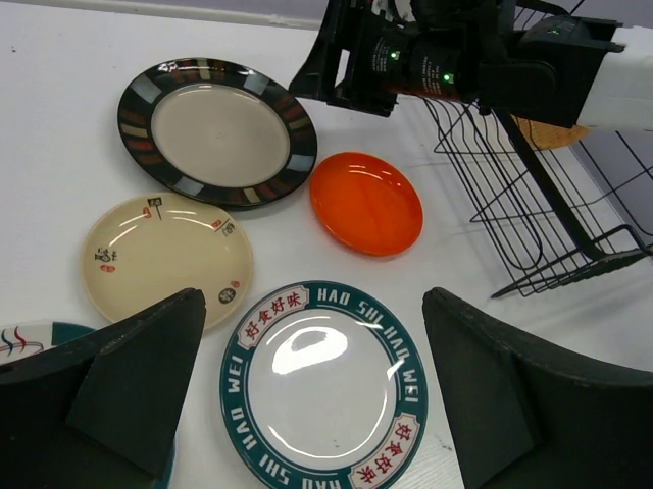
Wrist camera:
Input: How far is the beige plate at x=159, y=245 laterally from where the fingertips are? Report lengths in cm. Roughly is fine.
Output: 16 centimeters to the left.
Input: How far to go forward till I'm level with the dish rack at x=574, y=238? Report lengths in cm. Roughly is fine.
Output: Approx. 17 centimeters.
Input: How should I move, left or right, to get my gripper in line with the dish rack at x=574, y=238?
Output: Right.
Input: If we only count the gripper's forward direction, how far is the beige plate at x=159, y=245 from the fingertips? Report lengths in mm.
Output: Approx. 165 millimeters.
